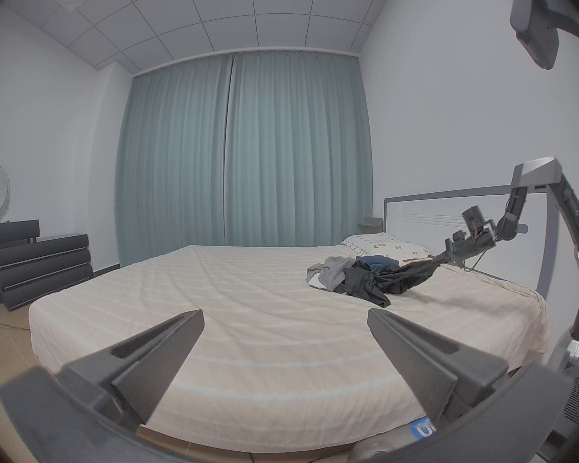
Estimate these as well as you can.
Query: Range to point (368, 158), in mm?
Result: Maybe 1925 millimeters.
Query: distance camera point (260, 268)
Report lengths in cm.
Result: Somewhere near 100.5 centimeters.
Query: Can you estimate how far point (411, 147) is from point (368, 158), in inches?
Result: It comes to 29.4 inches.
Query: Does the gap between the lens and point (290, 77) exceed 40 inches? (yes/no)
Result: Yes.
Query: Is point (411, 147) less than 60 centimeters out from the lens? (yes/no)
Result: No.
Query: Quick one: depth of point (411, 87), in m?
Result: Estimated at 1.021 meters.
